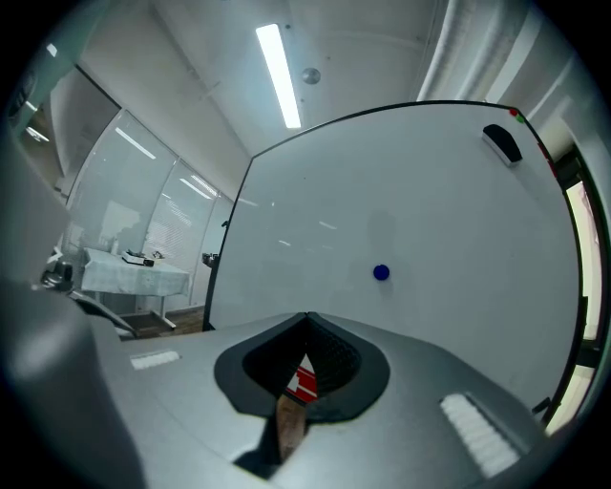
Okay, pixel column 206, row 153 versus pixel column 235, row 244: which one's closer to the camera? Pixel column 235, row 244
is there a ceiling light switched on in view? Yes, a long bright one.
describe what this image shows A fisheye view over a grey gripper facing a large whiteboard with a blue round magnet and an eraser on it, with a cloth-covered table off to the left.
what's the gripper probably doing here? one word Reaching
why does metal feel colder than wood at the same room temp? Metal conducts heat away from your hand faster than wood does.
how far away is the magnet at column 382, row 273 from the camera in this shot 0.26 m
